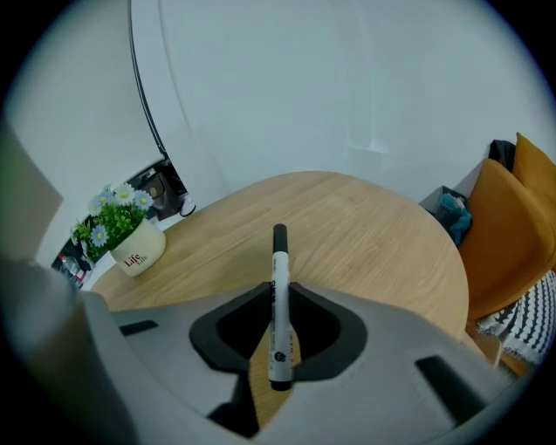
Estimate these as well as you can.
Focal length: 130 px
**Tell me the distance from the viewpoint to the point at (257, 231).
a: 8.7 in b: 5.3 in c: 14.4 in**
a

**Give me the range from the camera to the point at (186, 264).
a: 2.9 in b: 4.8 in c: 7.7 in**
c

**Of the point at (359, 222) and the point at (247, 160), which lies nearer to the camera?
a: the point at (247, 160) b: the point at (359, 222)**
b

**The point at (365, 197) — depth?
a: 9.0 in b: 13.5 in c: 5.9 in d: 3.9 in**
a

